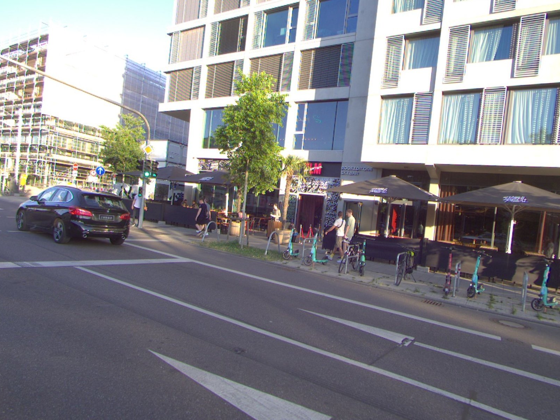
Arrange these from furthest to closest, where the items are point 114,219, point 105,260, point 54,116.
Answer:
point 54,116, point 114,219, point 105,260

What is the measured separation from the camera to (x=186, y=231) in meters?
18.2

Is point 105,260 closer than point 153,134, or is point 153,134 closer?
point 105,260

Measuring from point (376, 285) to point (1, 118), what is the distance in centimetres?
6498

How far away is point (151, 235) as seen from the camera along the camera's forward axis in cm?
1569

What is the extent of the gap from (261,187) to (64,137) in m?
49.5

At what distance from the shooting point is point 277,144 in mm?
14664

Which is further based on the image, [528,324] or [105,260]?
[105,260]

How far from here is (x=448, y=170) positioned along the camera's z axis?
1672cm

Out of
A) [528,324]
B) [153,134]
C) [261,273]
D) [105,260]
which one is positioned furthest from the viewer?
[153,134]

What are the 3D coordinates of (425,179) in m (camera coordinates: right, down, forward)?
(7.70, -1.55, 17.82)

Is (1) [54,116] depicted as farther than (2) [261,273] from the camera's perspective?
Yes

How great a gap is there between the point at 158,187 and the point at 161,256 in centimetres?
2885

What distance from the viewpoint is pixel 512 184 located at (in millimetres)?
12710

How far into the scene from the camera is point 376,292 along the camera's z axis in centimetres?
861

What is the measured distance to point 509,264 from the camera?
1064 cm

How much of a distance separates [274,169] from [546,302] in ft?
32.8

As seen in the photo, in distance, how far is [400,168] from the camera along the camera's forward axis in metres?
17.8

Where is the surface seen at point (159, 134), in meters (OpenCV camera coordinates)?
(-21.28, -12.78, 62.87)

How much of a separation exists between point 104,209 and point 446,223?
59.2m

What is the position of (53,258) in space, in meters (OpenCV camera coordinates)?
(-4.93, 1.02, 7.83)

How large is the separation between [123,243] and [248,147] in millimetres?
5351

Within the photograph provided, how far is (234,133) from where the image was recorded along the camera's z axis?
502 inches
